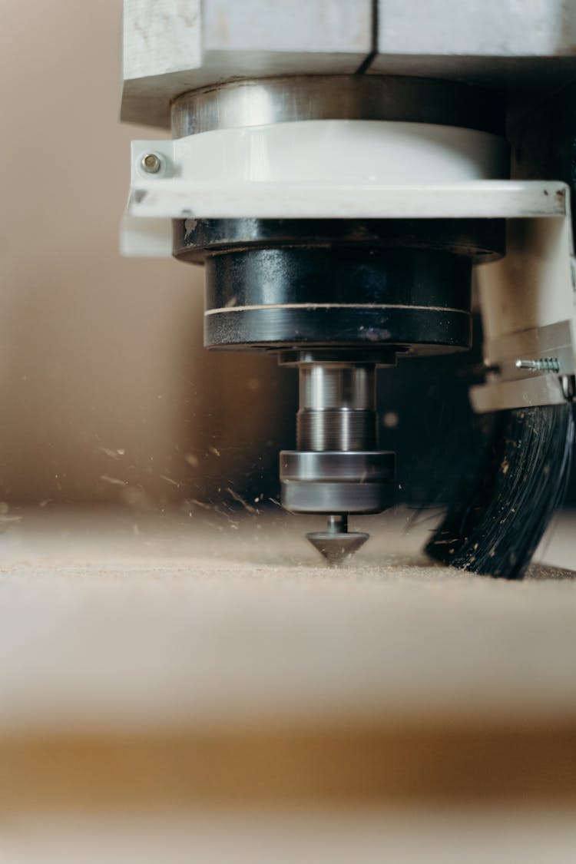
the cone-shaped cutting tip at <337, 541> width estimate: 2.1 cm.
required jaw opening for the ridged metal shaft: 2.7 cm.
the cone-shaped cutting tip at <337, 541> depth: 61.8 cm.
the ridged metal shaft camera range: 59.4 cm.
